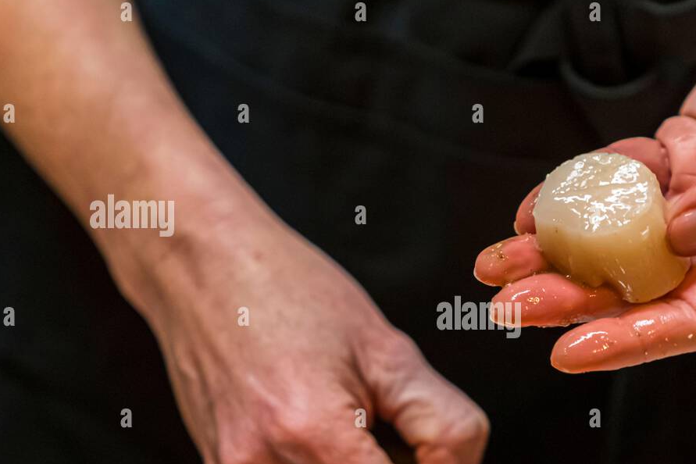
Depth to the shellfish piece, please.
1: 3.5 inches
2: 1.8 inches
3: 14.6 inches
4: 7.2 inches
3
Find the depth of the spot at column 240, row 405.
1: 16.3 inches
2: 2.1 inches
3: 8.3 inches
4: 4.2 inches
1
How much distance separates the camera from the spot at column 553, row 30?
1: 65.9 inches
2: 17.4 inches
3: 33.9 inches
2
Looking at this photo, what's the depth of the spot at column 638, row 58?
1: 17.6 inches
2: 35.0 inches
1
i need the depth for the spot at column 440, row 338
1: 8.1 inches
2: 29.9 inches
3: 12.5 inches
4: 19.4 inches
4
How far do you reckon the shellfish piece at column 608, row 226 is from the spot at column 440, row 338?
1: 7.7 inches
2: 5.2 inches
2
